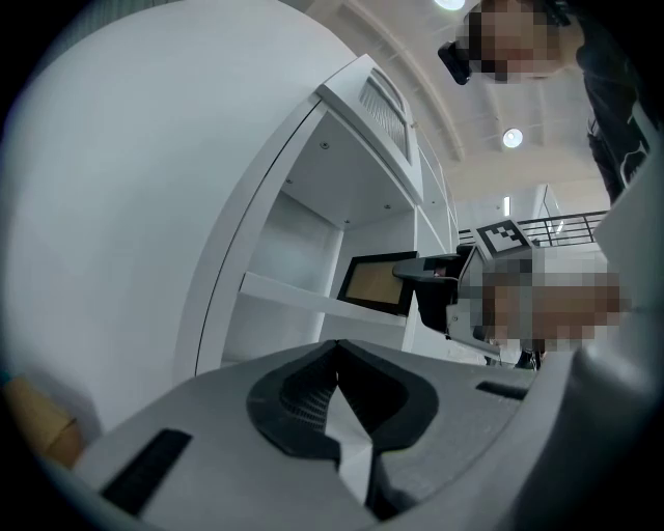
depth at the spot at column 274, row 157	11.7 cm
distance camera to the spot at column 299, row 208	39.8 cm
depth at the spot at column 369, row 305	26.9 cm
spatial distance the spot at column 402, row 318 to the spot at column 414, row 162	35.7 cm
the spot at column 274, row 157 to the spot at column 469, row 332 dist	25.5 cm
front-most of the spot at column 236, row 340, the spot at column 469, row 332	the spot at column 469, row 332
